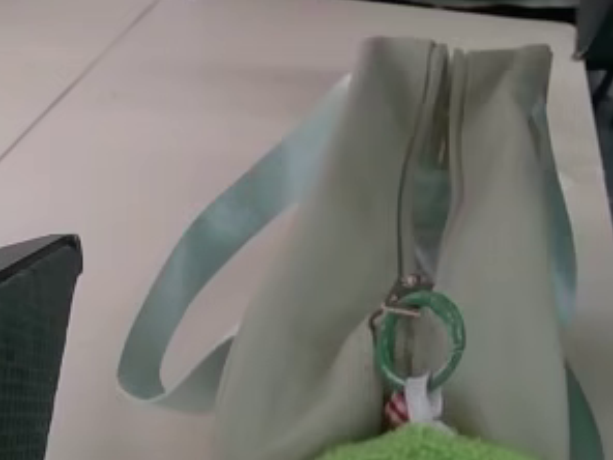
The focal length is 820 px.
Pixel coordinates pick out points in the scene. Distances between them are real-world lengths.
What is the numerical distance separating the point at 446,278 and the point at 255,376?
5.7 centimetres

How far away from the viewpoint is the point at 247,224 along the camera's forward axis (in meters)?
0.30

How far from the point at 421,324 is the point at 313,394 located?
1.22 inches

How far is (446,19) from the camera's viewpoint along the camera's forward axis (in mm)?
810

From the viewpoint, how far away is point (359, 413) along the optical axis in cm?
18.8

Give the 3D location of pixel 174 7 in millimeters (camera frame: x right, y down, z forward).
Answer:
(-129, -218, 790)

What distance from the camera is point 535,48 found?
0.847ft

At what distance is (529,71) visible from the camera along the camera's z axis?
0.25 metres

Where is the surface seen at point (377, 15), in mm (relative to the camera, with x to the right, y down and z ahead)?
(71, -214, 813)

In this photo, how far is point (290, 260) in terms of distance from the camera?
220 mm

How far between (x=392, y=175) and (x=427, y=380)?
0.238 feet

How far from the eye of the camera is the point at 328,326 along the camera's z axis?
0.685 ft

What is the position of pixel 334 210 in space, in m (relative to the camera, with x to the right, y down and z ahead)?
(0.008, -0.005, 0.230)

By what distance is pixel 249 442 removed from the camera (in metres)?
0.19

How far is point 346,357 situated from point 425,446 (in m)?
0.03

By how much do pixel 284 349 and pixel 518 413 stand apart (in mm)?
57

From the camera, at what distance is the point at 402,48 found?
0.834 ft
